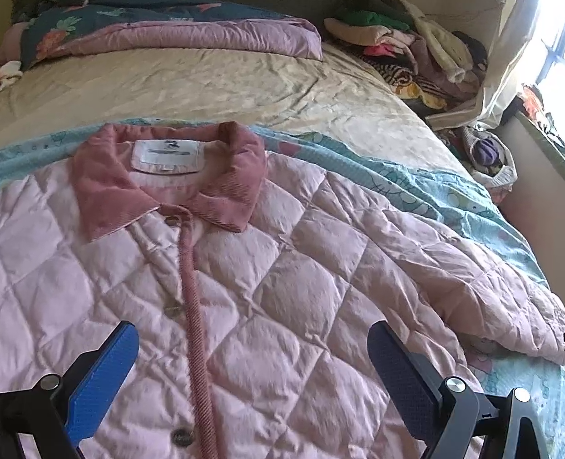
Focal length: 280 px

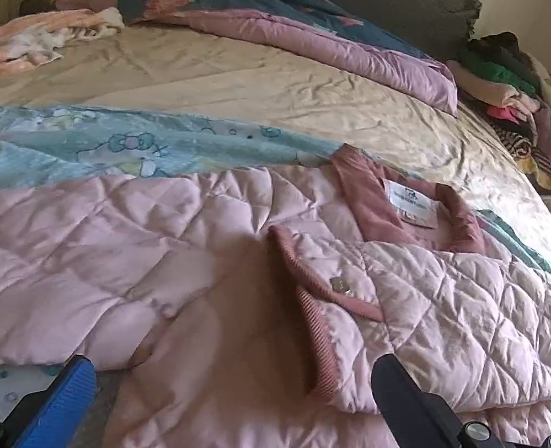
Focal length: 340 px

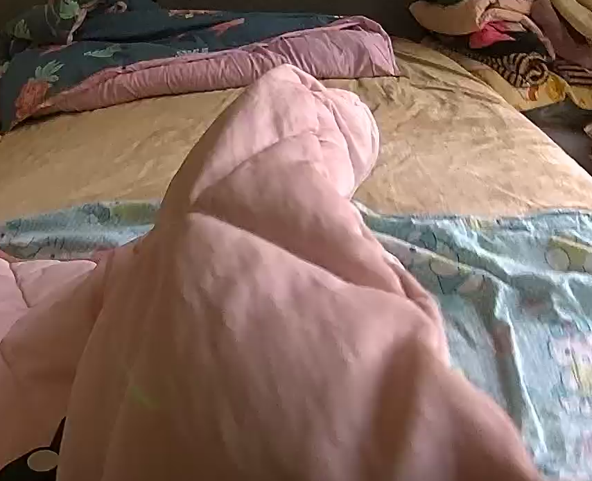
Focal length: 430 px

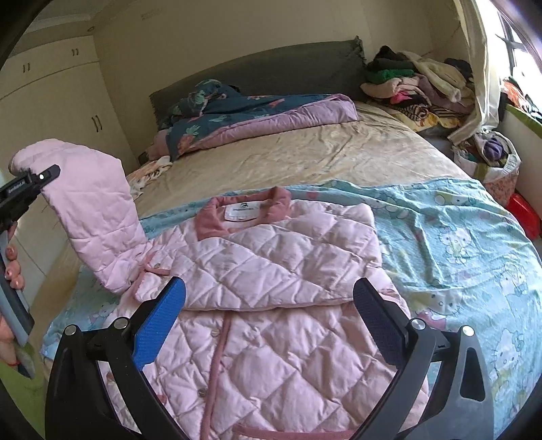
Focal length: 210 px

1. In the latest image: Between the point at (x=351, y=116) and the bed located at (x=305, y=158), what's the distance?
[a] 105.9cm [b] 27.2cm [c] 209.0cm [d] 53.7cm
[d]
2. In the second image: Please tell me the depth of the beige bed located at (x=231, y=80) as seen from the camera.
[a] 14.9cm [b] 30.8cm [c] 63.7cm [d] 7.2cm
[c]
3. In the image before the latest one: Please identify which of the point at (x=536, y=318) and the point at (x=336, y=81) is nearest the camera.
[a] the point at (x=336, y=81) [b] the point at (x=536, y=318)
[b]
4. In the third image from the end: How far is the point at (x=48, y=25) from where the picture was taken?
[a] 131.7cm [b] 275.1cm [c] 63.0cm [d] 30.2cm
[c]
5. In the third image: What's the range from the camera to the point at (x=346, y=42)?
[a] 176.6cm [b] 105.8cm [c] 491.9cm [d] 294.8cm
[b]
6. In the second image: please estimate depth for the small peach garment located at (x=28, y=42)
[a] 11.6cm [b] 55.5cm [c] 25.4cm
[b]
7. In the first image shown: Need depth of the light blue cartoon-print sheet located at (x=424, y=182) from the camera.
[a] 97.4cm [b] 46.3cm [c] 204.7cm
[b]
